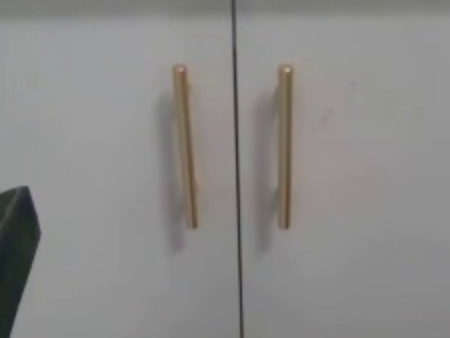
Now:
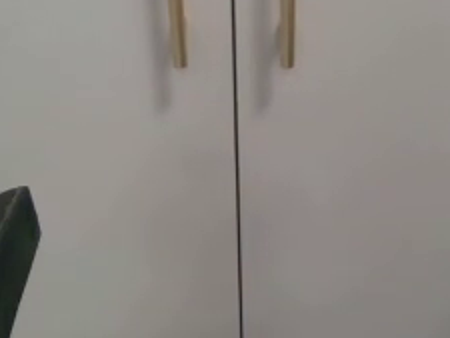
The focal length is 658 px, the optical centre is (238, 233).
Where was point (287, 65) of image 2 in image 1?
[283, 225]
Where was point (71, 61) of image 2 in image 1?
[95, 213]
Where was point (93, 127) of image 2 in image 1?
[114, 263]
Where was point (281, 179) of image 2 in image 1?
[279, 303]
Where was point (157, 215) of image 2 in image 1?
[169, 330]
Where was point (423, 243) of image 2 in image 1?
out of view
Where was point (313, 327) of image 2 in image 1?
out of view
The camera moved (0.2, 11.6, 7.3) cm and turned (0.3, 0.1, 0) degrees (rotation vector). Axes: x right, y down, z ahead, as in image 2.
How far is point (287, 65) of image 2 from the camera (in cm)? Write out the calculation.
In image 1: (283, 225)
Lens distortion: small
Corrected for the turn = (283, 225) rotated by (-0.3, -0.1, 0) degrees = (282, 228)
Parallax in y = 228 - 65 = 163 px
Pixels from centre = 228 - 233 = -5 px
Depth = (focal length · move down - pixels from centre · move ahead) / parallax = (658 · 11.6 - (-5) · 7.3) / 163 = (7632.8 - (-36.5)) / 163 = 7669.3 / 163 = 47.1 cm
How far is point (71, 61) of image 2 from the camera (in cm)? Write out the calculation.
In image 1: (95, 213)
Lens distortion: small
Corrected for the turn = (95, 213) rotated by (-0.3, -0.1, 0) degrees = (94, 216)
Parallax in y = 216 - 61 = 155 px
Pixels from centre = 216 - 233 = -17 px
Depth = (focal length · move down - pixels from centre · move ahead) / parallax = (658 · 11.6 - (-17) · 7.3) / 155 = (7632.8 - (-124.1)) / 155 = 7756.9 / 155 = 50.0 cm
